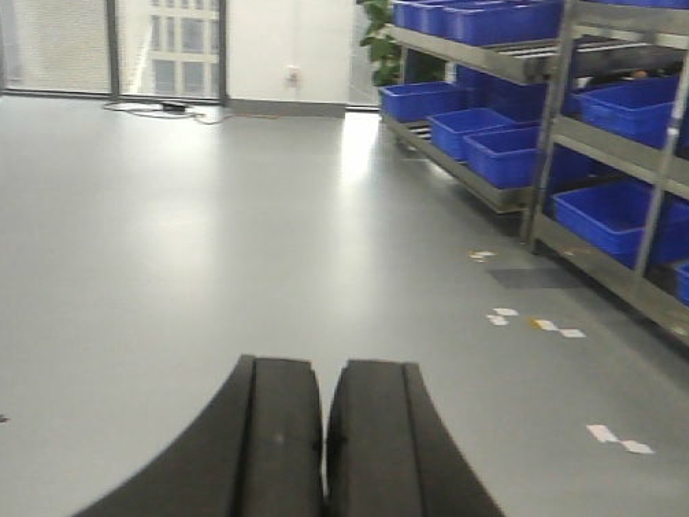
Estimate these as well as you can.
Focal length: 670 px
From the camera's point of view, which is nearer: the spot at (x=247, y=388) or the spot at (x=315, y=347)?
The spot at (x=247, y=388)
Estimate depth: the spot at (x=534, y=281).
8.1 ft
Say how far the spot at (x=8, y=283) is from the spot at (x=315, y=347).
3.2 ft
